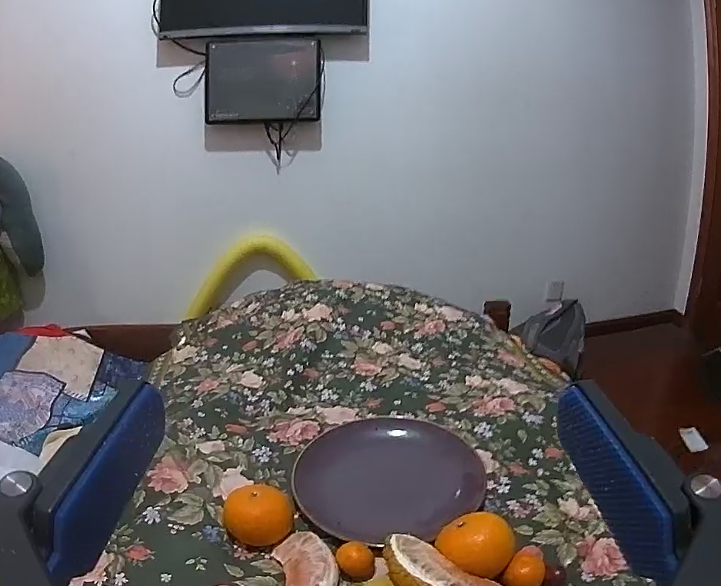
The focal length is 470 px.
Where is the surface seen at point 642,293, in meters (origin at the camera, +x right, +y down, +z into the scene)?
(1.437, 0.031, 2.109)

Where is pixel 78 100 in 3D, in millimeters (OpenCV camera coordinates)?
(-1039, -678, 1399)

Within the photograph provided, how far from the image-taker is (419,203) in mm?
1747

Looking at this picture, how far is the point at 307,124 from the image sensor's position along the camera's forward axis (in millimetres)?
1580

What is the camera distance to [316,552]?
0.352 meters

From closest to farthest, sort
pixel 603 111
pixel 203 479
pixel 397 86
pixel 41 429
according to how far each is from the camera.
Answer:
pixel 203 479, pixel 41 429, pixel 397 86, pixel 603 111

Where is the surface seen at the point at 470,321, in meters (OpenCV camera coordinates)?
(0.213, 0.056, 0.906)

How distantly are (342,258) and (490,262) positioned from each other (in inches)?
24.09

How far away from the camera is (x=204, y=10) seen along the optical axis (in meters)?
1.314

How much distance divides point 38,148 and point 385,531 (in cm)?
176.7

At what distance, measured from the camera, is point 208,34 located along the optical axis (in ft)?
4.449

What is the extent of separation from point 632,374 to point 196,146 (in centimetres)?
197.7

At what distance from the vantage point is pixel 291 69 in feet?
4.704

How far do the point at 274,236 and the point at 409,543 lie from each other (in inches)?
57.51

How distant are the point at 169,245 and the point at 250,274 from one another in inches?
12.82

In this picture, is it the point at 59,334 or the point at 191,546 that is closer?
the point at 191,546

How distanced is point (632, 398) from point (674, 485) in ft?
6.163

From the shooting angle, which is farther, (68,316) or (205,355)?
(68,316)

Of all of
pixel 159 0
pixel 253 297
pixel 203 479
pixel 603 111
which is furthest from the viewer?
pixel 603 111

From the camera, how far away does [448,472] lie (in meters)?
0.469

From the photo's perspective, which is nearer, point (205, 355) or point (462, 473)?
point (462, 473)

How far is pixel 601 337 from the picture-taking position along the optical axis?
2.112 metres

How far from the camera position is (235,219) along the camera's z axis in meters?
1.652
